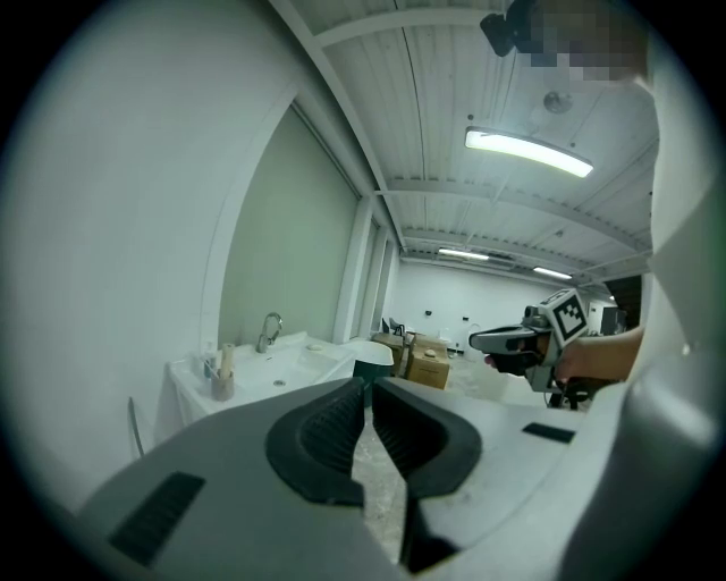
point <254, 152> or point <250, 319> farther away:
point <250, 319>
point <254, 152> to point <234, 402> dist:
114.7 centimeters
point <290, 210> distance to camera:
116.9 centimeters
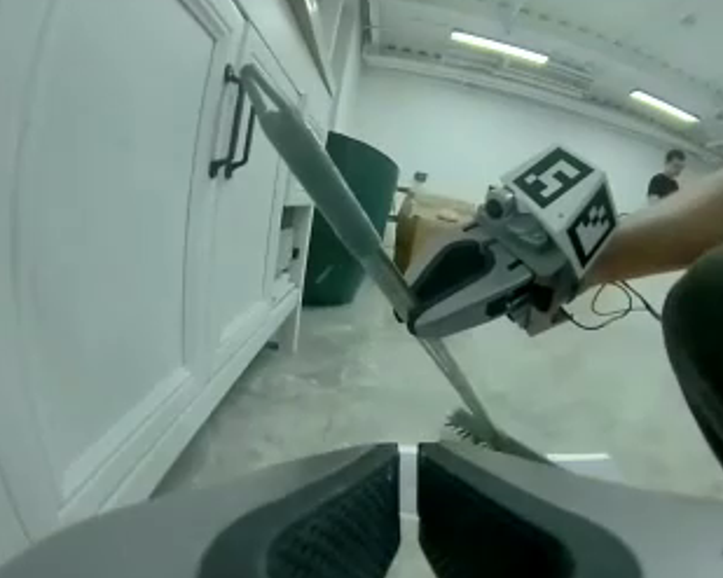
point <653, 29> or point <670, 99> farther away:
point <670, 99>
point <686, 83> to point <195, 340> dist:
558.7 centimeters
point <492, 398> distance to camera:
93.2 centimeters
